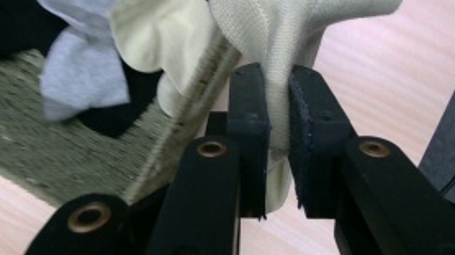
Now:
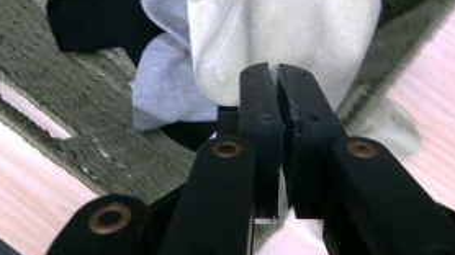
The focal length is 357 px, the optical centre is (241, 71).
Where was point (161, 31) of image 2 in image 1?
[65, 24]
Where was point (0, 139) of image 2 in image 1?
out of view
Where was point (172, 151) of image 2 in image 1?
[94, 142]
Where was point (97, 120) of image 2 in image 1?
[14, 118]
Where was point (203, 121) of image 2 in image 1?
[116, 105]
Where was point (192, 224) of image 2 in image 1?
on the gripper
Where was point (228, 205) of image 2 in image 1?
on the gripper
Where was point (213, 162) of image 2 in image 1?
on the gripper
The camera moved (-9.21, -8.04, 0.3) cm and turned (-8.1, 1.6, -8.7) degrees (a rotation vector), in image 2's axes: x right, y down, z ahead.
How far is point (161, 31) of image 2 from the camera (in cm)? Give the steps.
Match in image 1: (65, 24)
Lens distortion: small
With the camera's turn undone = (65, 24) rotated by (8.1, -1.6, 8.7) degrees = (60, -58)
Parallax in x = 60 - 161 = -101 px
Pixels from centre = 60 - 241 = -181 px
Depth = (focal length × move right - pixels from centre × move ahead) / parallax = (357 × (-9.21) - (-181) × 0.3) / (-101) = (-3287.97 - (-54.3)) / (-101) = -3233.67 / (-101) = 32.0 cm
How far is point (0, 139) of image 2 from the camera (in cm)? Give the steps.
Match in image 1: out of view, so can't triangulate
Depth by eye ≈ 35.6 cm
